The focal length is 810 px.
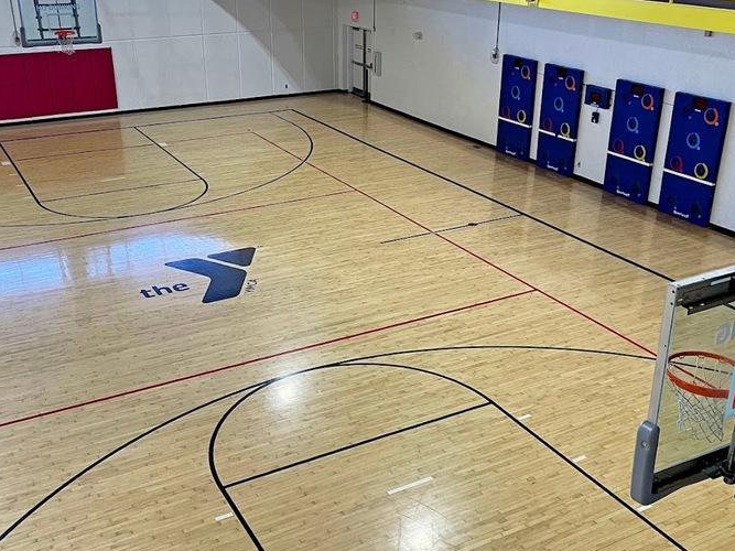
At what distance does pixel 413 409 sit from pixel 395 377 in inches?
27.1

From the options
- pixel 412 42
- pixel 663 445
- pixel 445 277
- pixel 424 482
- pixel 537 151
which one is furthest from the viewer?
pixel 412 42

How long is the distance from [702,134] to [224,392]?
9.28 m

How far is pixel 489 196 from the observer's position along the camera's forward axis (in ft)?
51.6

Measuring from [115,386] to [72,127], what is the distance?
1340 cm

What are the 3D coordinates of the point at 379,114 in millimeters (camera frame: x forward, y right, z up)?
(22324, 326, 4412)

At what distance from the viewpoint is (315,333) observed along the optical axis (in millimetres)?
10471

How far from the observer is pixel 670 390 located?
4187 mm

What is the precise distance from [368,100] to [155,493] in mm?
17664

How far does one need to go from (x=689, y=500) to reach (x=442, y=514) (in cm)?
232

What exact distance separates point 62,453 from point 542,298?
665cm

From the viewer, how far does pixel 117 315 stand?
10932mm

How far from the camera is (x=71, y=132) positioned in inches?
796

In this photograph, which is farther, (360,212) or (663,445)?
(360,212)

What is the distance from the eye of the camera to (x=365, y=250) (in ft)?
42.9

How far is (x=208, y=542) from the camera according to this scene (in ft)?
22.9

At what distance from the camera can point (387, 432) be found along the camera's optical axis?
847 cm

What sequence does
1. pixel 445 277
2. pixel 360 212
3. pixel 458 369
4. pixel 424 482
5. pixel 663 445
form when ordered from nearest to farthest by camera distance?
pixel 663 445, pixel 424 482, pixel 458 369, pixel 445 277, pixel 360 212

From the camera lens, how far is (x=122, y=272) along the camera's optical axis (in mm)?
12243

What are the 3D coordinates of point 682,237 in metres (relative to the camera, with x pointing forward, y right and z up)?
(13.68, 5.26, 0.63)

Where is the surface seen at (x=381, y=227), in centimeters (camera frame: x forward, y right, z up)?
(1407, 24, 83)

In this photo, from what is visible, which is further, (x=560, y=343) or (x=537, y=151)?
(x=537, y=151)

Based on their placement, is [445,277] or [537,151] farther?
[537,151]
